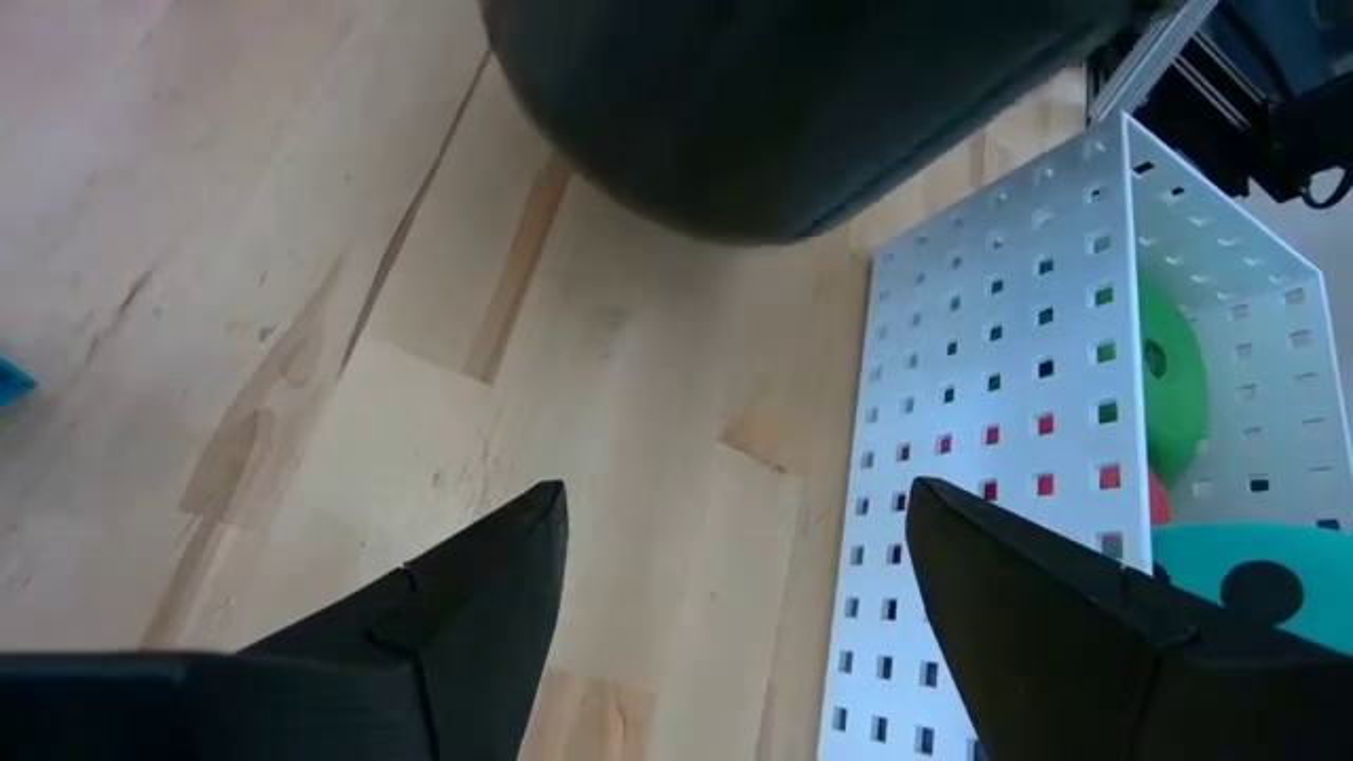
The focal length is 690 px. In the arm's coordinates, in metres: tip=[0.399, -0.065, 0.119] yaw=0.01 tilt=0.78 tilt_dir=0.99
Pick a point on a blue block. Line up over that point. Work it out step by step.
Blue block: pixel (15, 383)
Going straight down, the gripper lands at: (515, 544)
Gap right in the picture: about -0.127 m
Gap up in the picture: about 0.034 m
Picture right, in the arm's axes = (cos(yaw), sin(yaw)) = (cos(0.01), sin(0.01)) = (1.000, 0.010)
Picture up, in the arm's axes = (-sin(yaw), cos(yaw)) = (-0.010, 1.000)
Move = gap right * picture right + gap up * picture up = -0.127 * (1.000, 0.010) + 0.034 * (-0.010, 1.000) = (-0.127, 0.033) m
Goal = tip + move = (0.399, -0.065) + (-0.127, 0.033) = (0.272, -0.032) m
Length of the move = sqrt((-0.127)^2 + 0.033^2) = 0.131 m
Lined up before moving (within 0.02 m)? 0.131 >= 0.02, so no
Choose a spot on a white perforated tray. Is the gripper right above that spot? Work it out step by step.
White perforated tray: pixel (1003, 339)
Going straight down, the gripper lands at: (515, 544)
Gap right in the picture: about 0.151 m
Gap up in the picture: about 0.072 m
Picture right, in the arm's axes = (cos(yaw), sin(yaw)) = (cos(0.01), sin(0.01)) = (1.000, 0.010)
Picture up, in the arm's axes = (-sin(yaw), cos(yaw)) = (-0.010, 1.000)
Move = gap right * picture right + gap up * picture up = 0.151 * (1.000, 0.010) + 0.072 * (-0.010, 1.000) = (0.150, 0.074) m
Goal = tip + move = (0.399, -0.065) + (0.150, 0.074) = (0.549, 0.009) m
Length of the move = sqrt(0.150^2 + 0.074^2) = 0.167 m
Lined up (within 0.02 m)? 0.167 >= 0.02, so no
